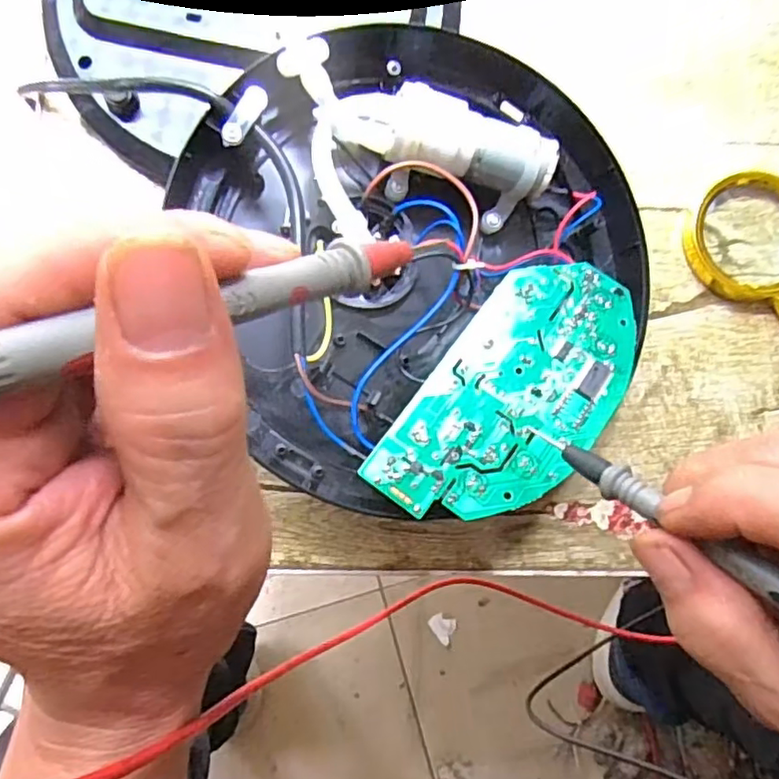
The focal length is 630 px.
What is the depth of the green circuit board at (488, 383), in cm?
27.6
